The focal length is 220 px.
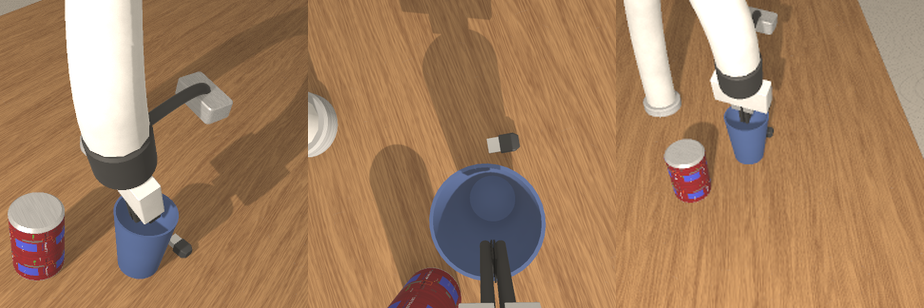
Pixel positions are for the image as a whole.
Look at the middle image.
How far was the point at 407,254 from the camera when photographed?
0.29 metres

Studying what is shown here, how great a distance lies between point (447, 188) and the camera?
0.608 feet

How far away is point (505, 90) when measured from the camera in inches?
10.88

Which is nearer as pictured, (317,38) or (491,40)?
(491,40)

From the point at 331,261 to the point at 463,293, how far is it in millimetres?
186

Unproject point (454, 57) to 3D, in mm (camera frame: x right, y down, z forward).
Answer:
(-10, -128, 290)

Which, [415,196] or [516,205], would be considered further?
[415,196]

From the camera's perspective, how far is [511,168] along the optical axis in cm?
27.2

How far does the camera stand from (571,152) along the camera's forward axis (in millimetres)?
259

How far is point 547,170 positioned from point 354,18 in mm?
336

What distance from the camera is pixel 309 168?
0.32m

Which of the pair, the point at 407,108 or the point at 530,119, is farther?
the point at 407,108

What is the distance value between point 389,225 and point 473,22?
29.1cm

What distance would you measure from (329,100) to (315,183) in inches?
4.62

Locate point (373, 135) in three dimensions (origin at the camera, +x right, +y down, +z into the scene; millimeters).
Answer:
(-119, -25, 308)

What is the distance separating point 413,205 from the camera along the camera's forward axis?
294mm

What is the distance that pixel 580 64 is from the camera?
260 mm
